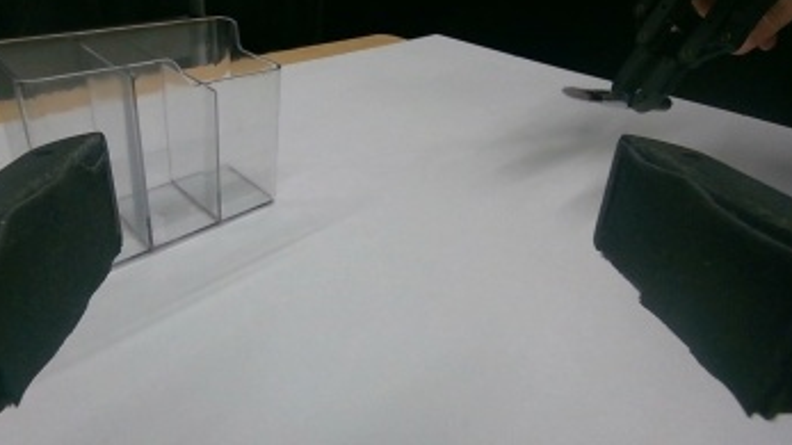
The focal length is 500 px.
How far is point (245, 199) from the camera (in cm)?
29.0
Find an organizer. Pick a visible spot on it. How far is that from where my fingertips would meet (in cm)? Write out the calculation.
Where the fingertips would meet: at (345, 149), depth ≈ 10.8 cm
Organizer: at (160, 85), depth ≈ 22.0 cm
Ahead = object depth - fingertip depth = 22.0 - 10.8 = 11.2 cm
Right of the fingertips ≈ -7.7 cm
Down from the fingertips ≈ -3.4 cm
Distance = √(ahead² + right² + down²) = √(11.2² + (-7.7)² + (-3.4)²) = 14.0 cm
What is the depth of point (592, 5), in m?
0.96
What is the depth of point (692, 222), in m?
0.07
